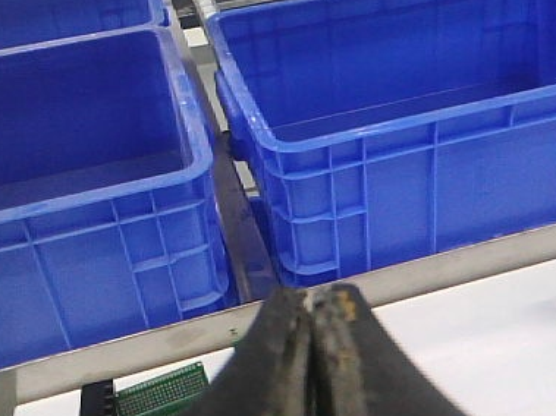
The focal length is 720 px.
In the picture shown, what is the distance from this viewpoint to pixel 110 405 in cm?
46.6

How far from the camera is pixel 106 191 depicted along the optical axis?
0.542m

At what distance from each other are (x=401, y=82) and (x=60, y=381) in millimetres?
528

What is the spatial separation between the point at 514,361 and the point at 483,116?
0.199 m

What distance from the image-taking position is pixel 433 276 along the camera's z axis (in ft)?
2.176

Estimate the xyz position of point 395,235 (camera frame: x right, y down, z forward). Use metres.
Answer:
(0.105, 0.024, 0.641)

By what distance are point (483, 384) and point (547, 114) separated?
23.2 centimetres

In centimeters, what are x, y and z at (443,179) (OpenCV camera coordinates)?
(14.4, -2.5, 61.7)

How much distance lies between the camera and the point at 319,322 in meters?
0.108

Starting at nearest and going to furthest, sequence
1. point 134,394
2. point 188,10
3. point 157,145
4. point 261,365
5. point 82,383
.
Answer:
point 261,365 < point 134,394 < point 82,383 < point 157,145 < point 188,10

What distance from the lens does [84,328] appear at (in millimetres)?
611

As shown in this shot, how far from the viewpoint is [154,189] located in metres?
0.547

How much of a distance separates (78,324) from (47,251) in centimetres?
8.1

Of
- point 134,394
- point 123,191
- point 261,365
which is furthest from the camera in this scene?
point 123,191

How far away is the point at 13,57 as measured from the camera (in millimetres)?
772

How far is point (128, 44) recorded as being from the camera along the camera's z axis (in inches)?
31.04

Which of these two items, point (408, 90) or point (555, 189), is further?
point (408, 90)

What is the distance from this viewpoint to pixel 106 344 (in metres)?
0.618

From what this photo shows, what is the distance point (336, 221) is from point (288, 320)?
0.508 metres

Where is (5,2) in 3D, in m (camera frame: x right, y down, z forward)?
(-0.387, -0.294, 1.033)

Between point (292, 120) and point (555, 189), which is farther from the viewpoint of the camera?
point (292, 120)

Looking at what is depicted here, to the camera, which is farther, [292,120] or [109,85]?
[292,120]

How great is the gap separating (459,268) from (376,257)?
0.083 meters
